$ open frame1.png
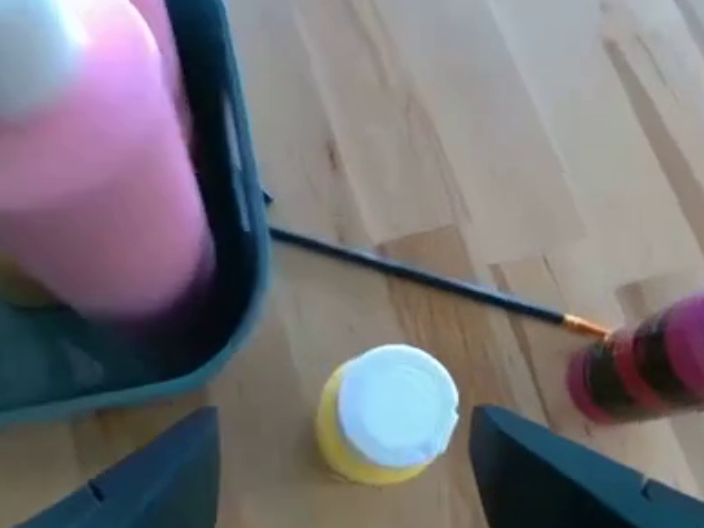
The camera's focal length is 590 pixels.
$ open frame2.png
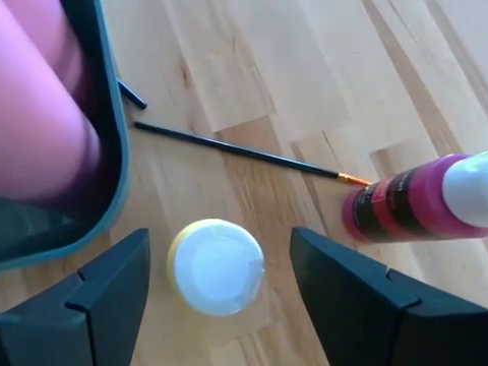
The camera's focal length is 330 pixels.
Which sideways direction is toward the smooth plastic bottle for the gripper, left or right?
Right.
